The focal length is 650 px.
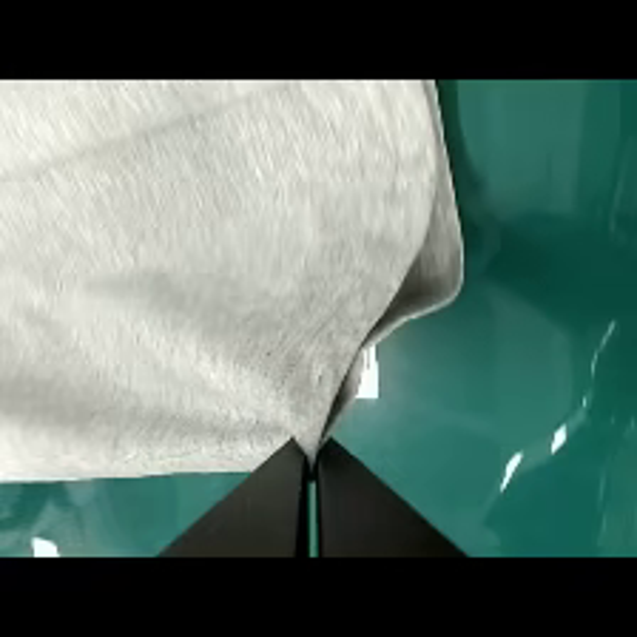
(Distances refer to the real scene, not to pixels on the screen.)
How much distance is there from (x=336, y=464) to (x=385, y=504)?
0.022 m

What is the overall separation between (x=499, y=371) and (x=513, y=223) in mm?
54

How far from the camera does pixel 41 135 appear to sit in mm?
246

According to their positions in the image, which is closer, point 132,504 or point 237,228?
point 237,228

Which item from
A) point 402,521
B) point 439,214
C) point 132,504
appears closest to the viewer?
point 402,521

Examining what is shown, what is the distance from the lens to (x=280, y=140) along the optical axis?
223 millimetres

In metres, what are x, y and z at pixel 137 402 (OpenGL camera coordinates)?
(-0.058, -0.020, -0.273)

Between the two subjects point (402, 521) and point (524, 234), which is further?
point (524, 234)

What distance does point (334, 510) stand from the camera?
4.79 inches

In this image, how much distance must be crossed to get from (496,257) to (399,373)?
0.058 metres

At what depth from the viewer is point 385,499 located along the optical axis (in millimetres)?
124

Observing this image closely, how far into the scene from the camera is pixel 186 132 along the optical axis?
232mm

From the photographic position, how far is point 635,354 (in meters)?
0.217

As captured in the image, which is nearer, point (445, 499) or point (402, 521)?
point (402, 521)

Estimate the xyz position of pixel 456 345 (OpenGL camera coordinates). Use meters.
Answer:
(0.066, 0.003, -0.241)

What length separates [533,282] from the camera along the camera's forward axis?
0.728 feet

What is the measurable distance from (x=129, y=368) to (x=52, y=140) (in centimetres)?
9.2

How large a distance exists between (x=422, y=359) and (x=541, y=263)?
2.17 inches

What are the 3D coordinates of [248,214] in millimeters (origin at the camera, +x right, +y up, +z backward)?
(-10, 50, -235)

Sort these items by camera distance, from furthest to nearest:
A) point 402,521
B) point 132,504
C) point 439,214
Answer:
point 132,504 → point 439,214 → point 402,521

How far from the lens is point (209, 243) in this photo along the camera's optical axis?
24.3 cm

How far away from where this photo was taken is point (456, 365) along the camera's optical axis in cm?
24.3
